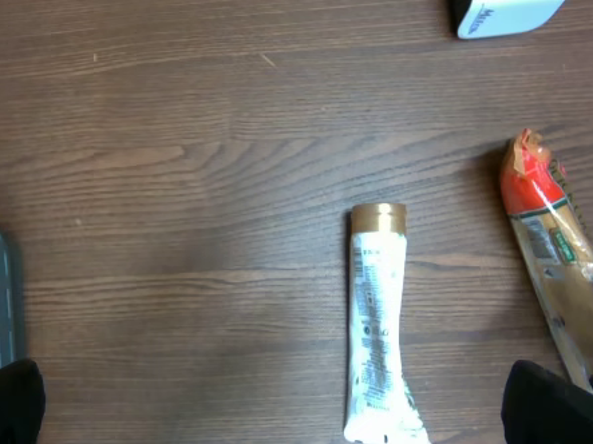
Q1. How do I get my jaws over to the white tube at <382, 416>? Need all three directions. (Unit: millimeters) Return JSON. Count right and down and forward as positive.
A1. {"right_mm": 97, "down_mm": 227, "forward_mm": 187}

